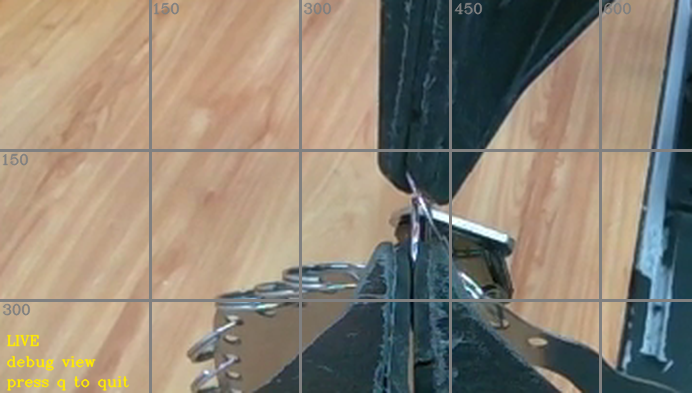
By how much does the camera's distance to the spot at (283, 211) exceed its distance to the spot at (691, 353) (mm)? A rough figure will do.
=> 77 millimetres
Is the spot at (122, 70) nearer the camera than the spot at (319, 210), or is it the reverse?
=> the spot at (319, 210)
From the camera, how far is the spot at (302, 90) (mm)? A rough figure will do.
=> 582 millimetres
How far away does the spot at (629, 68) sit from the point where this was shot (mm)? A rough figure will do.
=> 576 millimetres
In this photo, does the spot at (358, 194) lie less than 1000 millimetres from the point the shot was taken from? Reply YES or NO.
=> YES
